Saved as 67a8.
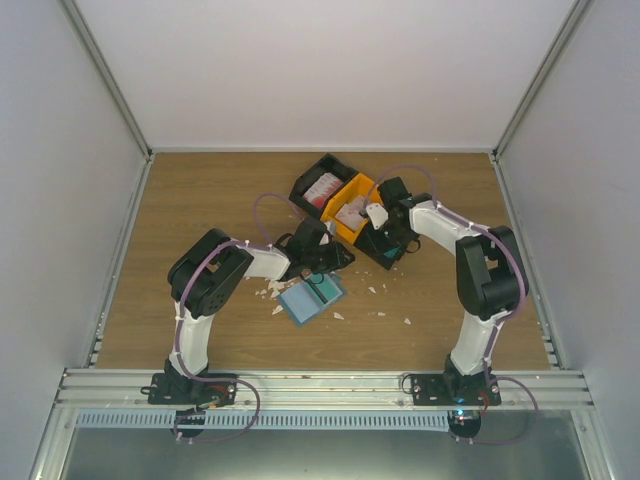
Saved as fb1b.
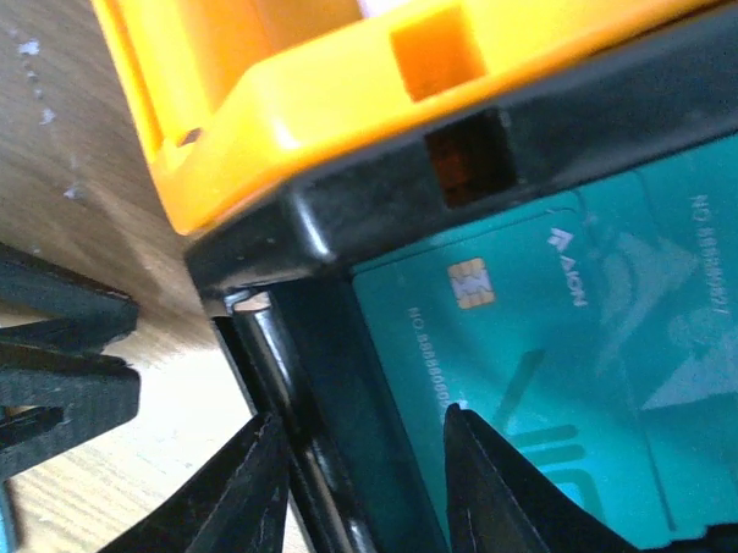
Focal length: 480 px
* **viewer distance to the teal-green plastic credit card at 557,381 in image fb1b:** 4 inches.
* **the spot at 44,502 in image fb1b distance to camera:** 6 inches.
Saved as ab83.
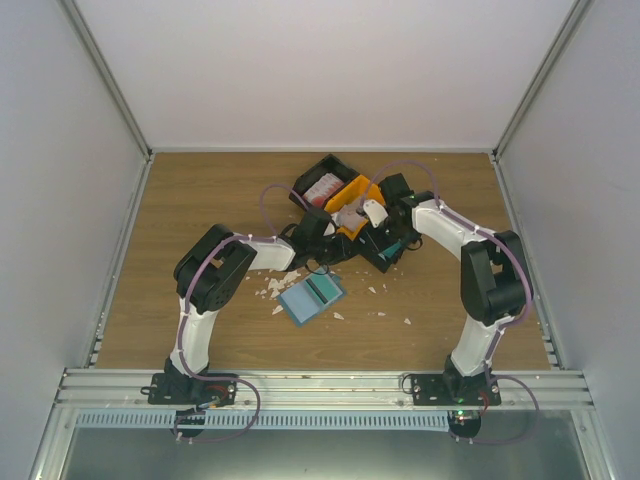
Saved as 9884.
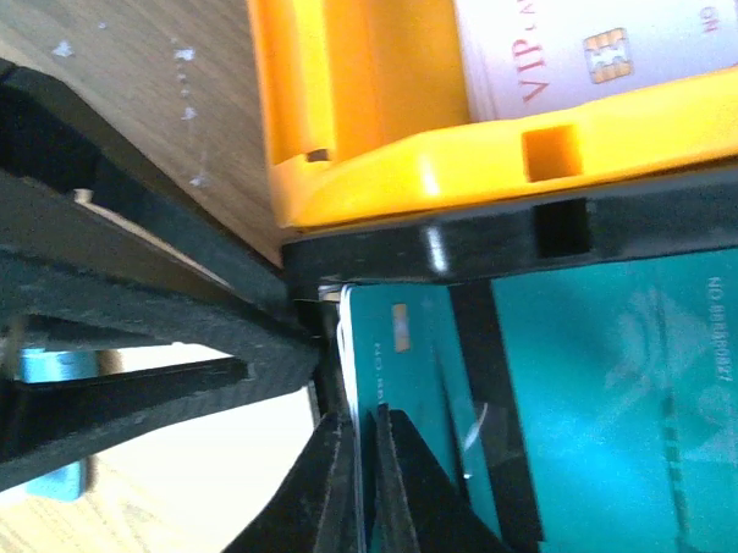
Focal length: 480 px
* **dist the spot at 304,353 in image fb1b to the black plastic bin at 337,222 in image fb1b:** 2 inches.
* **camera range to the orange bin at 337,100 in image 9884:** 4 inches.
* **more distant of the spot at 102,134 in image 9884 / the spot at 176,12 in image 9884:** The spot at 176,12 in image 9884.
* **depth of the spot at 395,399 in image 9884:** 4 inches.
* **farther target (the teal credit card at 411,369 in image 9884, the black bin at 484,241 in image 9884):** The teal credit card.
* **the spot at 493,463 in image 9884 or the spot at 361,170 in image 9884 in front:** The spot at 361,170 in image 9884.
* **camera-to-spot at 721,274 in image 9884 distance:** 5 inches.
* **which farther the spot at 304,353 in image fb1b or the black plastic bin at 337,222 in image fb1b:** The spot at 304,353 in image fb1b.
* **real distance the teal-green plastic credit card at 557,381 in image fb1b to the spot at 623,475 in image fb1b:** 1 inch.
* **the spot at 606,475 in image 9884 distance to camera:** 5 inches.
